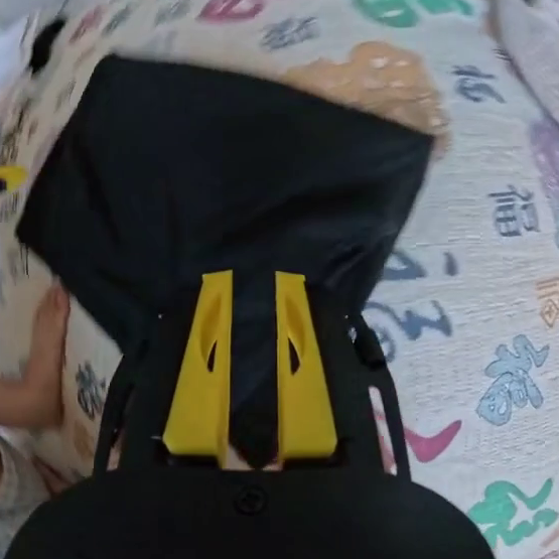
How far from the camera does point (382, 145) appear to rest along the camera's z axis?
0.766 ft

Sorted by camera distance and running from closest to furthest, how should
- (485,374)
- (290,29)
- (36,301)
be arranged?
(485,374) < (290,29) < (36,301)

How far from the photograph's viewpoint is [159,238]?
27.3 centimetres

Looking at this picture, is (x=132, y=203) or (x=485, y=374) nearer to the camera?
(x=485, y=374)

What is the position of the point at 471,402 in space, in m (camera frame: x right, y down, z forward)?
(0.169, 0.105, 0.202)

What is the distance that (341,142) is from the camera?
24.2cm

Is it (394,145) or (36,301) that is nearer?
(394,145)

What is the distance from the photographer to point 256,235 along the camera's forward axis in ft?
0.82

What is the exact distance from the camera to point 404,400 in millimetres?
213

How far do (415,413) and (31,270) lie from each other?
54.1 centimetres

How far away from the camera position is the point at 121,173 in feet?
0.96

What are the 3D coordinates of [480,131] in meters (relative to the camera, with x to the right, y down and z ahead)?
(0.200, -0.144, 0.218)

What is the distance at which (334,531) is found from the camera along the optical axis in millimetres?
39

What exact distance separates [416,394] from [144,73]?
1.602 ft

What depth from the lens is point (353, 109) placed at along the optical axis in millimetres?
242

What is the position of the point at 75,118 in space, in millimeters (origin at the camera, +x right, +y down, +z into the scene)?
(-305, -248, 321)

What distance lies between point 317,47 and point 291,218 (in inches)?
8.35

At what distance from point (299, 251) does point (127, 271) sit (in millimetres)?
186

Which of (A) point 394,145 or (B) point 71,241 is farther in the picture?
(B) point 71,241

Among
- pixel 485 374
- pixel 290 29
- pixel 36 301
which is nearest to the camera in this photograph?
pixel 485 374

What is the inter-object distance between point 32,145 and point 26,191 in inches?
3.94

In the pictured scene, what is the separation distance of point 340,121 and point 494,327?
23.1cm

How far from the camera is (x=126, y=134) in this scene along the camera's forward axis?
296mm
